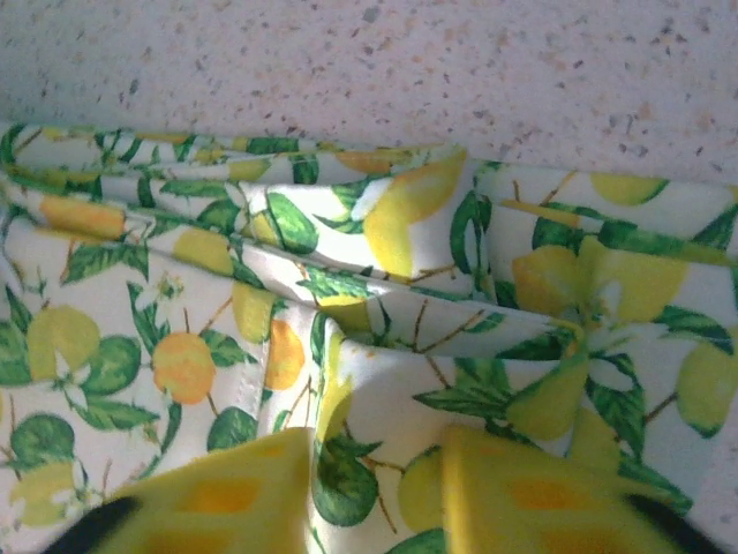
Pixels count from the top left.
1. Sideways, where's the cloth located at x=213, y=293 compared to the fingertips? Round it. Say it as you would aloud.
Left: five centimetres
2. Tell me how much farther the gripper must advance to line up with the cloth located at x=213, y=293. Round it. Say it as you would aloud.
Five centimetres
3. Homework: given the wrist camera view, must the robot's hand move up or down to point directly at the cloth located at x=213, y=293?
Up
